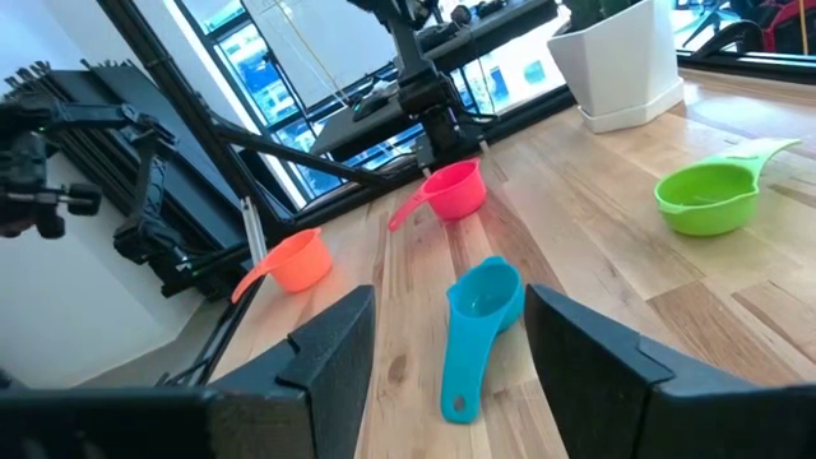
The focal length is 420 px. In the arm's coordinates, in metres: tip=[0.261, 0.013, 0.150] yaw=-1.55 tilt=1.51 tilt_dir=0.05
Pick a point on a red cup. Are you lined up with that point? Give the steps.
Red cup: at (451, 190)
Spot straight below the gripper: below the image
Error right in the image ≈ -0.015 m
Error up in the image ≈ 0.381 m
Image right, in the arm's axes = (cos(yaw), sin(yaw)) = (cos(-1.55), sin(-1.55)) = (0.021, -1.000)
Image up, in the arm's axes = (-sin(yaw), cos(yaw)) = (1.000, 0.021)
Move = error right × image right + error up × image up = -0.015 × (0.021, -1.000) + 0.381 × (1.000, 0.021) = (0.381, 0.023) m
Goal = tip + move = (0.261, 0.013) + (0.381, 0.023) = (0.642, 0.036) m
Distance to move = √(0.381² + 0.023²) = 0.382 m
Lined up (within 0.02 m)? 0.382 ≥ 0.02, so no
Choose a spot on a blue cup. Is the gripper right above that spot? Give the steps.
Blue cup: at (486, 297)
Spot straight below the gripper: below the image
Error right in the image ≈ -0.015 m
Error up in the image ≈ 0.204 m
Image right, in the arm's axes = (cos(yaw), sin(yaw)) = (cos(-1.55), sin(-1.55)) = (0.021, -1.000)
Image up, in the arm's axes = (-sin(yaw), cos(yaw)) = (1.000, 0.021)
Move = error right × image right + error up × image up = -0.015 × (0.021, -1.000) + 0.204 × (1.000, 0.021) = (0.204, 0.019) m
Goal = tip + move = (0.261, 0.013) + (0.204, 0.019) = (0.465, 0.032) m
Distance to move = √(0.204² + 0.019²) = 0.205 m
Lined up (within 0.02 m)? 0.205 ≥ 0.02, so no
